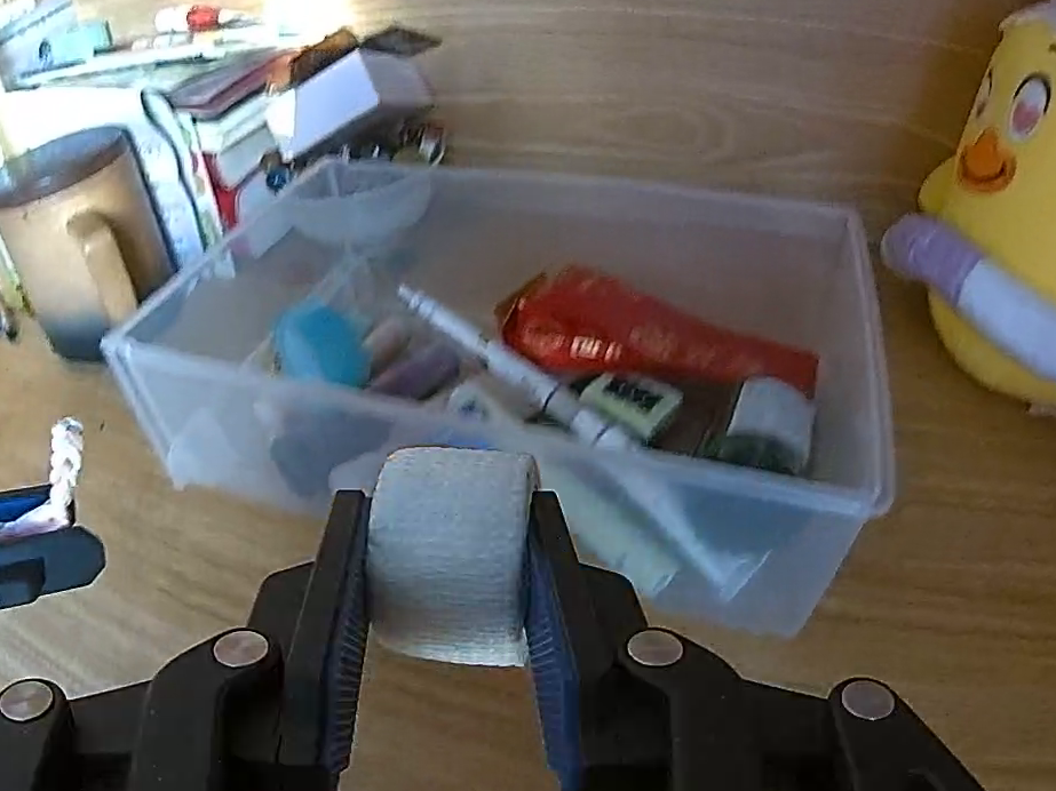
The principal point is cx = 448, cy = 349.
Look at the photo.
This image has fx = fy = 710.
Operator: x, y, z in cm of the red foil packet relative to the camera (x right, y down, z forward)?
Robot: [5.5, -0.9, 27.9]
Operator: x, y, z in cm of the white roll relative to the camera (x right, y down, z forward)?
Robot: [0.2, 2.7, 10.6]
